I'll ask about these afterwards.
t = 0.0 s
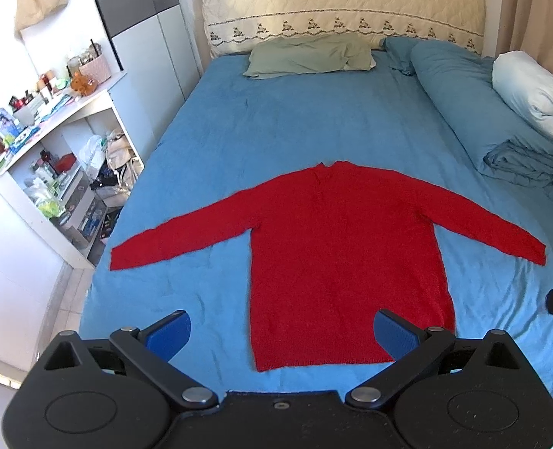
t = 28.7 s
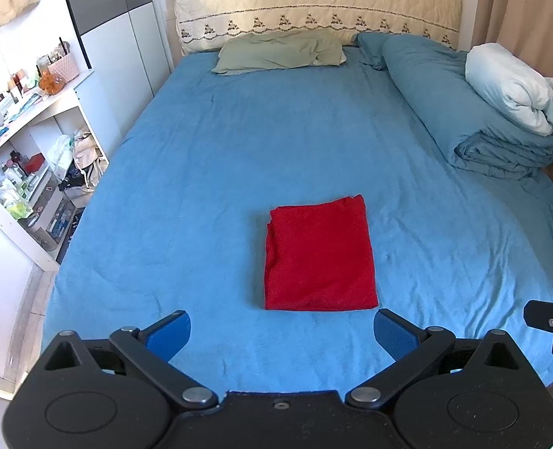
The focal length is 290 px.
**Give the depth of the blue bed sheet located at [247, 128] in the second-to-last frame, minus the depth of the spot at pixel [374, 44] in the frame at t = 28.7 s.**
-25.2 cm

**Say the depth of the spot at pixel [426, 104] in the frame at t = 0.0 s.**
100.0 cm

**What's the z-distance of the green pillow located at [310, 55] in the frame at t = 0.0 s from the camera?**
124.1 cm

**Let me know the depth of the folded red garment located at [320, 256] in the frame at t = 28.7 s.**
59.2 cm

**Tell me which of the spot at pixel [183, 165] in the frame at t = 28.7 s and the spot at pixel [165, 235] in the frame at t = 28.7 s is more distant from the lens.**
The spot at pixel [183, 165] in the frame at t = 28.7 s

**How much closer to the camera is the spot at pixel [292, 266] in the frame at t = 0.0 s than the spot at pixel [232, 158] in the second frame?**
20.2 cm

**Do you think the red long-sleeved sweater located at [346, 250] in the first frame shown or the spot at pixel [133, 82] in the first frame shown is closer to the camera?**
The red long-sleeved sweater located at [346, 250] in the first frame shown

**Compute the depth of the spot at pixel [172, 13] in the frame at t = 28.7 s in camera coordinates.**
141.7 cm

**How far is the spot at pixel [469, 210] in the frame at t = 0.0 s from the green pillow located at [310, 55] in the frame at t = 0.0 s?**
106.5 cm

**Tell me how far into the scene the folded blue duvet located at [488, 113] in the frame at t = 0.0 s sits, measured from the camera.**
68.3 cm

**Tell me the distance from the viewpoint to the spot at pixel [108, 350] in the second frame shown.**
7.8 cm

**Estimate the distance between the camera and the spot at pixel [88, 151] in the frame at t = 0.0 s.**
111.8 cm

